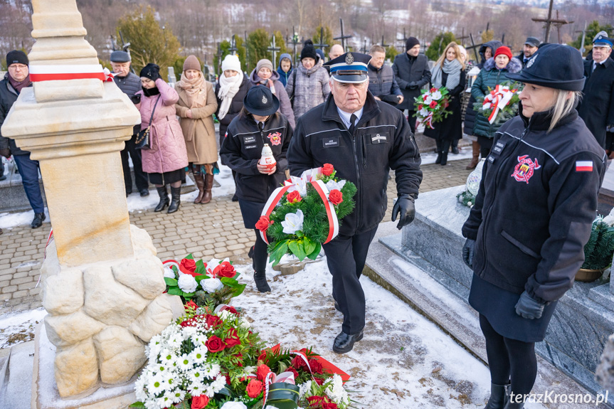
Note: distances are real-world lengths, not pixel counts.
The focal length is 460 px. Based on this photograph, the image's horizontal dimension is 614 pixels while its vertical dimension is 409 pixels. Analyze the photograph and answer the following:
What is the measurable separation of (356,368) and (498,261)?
1253mm

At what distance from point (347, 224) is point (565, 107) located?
1.43 metres

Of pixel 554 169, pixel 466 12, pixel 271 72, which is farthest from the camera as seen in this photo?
pixel 466 12

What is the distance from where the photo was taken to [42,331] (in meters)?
2.74

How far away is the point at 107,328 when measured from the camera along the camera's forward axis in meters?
2.31

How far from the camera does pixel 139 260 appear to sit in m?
2.32

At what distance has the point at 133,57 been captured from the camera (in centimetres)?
2072

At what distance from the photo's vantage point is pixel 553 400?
2.63 meters

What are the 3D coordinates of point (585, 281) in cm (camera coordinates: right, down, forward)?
(185, 51, 308)

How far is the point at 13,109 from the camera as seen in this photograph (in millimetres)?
2082

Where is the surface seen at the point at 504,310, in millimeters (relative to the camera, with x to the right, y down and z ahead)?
(990, 530, 2316)

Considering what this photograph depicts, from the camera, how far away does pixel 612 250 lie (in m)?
3.05

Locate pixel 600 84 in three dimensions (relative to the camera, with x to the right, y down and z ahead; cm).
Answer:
(393, -161, 620)

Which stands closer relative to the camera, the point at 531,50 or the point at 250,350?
the point at 250,350

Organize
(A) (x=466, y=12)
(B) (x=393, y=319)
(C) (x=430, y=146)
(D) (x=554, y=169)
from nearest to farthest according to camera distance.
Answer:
(D) (x=554, y=169) → (B) (x=393, y=319) → (C) (x=430, y=146) → (A) (x=466, y=12)

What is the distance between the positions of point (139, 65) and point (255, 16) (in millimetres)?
44183

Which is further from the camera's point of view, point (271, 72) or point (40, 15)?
point (271, 72)

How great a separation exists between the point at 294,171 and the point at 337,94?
2.02ft

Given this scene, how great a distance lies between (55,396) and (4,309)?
2.34m

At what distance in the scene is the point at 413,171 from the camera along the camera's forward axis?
3.22 metres

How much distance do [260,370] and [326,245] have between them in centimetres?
100

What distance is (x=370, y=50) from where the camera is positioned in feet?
24.5

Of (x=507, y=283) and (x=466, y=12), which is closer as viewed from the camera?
(x=507, y=283)
